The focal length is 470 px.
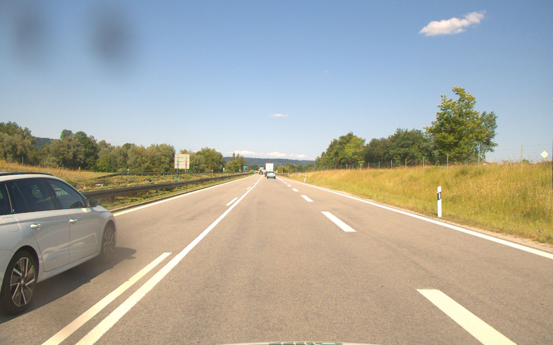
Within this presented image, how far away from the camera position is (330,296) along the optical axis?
571 centimetres

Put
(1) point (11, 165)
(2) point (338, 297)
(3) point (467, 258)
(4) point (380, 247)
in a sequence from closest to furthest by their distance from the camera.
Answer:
(2) point (338, 297), (3) point (467, 258), (4) point (380, 247), (1) point (11, 165)

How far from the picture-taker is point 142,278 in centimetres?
663

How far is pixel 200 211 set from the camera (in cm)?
1752

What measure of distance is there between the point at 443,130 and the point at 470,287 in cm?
3782

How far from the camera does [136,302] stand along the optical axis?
542 cm

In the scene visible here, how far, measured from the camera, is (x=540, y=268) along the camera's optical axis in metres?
7.55

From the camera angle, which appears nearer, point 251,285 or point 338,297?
point 338,297

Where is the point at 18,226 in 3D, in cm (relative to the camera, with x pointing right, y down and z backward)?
(-279, 58, -493)

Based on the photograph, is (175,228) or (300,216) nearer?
(175,228)

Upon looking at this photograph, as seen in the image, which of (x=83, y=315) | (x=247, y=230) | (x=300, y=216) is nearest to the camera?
(x=83, y=315)

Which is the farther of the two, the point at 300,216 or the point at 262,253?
the point at 300,216

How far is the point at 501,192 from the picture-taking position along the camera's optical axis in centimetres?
2002

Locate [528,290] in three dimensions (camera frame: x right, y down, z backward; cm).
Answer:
(326, 152, -612)

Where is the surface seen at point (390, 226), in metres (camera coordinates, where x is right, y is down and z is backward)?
(3.12, 1.53, -13.26)

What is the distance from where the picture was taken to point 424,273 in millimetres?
6995

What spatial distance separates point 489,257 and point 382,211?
9.68 metres

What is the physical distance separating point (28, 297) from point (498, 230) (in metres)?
11.4

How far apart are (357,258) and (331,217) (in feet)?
23.1

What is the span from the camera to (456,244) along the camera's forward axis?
998 cm

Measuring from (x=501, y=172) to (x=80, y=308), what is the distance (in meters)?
24.3

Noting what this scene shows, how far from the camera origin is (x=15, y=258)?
15.6ft

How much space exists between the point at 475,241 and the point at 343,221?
453 cm
